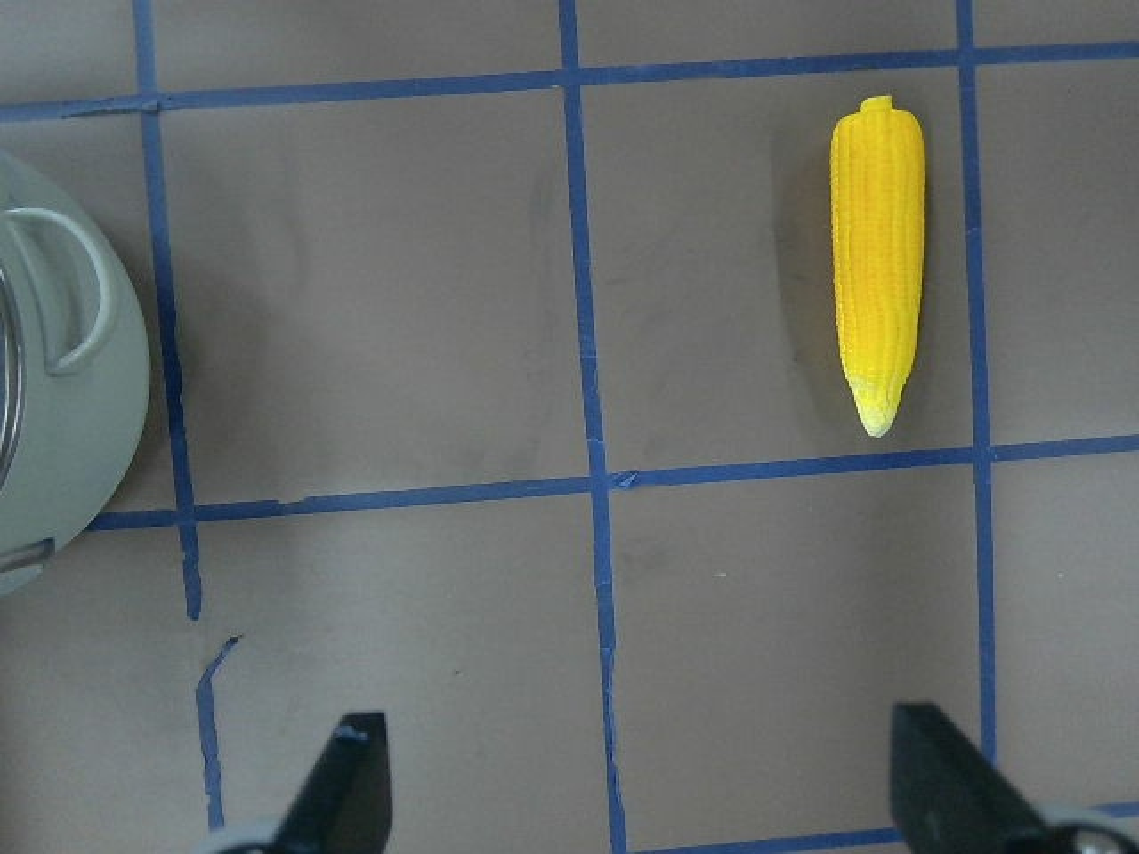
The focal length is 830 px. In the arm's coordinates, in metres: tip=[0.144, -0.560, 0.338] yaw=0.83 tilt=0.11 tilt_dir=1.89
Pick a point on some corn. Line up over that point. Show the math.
Corn: pixel (876, 143)
Where the gripper would land: (569, 522)
Error right in the picture ~ 0.168 m
Error up in the picture ~ 0.206 m
Picture right, in the arm's axes = (cos(yaw), sin(yaw)) = (cos(0.83), sin(0.83)) = (0.675, 0.738)
Picture up, in the arm's axes = (-sin(yaw), cos(yaw)) = (-0.738, 0.675)
Move = error right * picture right + error up * picture up = 0.168 * (0.675, 0.738) + 0.206 * (-0.738, 0.675) = (-0.039, 0.263) m
New position = tip + move = (0.144, -0.560) + (-0.039, 0.263) = (0.105, -0.297) m
Length of the move = sqrt((-0.039)**2 + 0.263**2) = 0.266 m
Lined up before the move (within 0.02 m)? 0.266 >= 0.02, so no
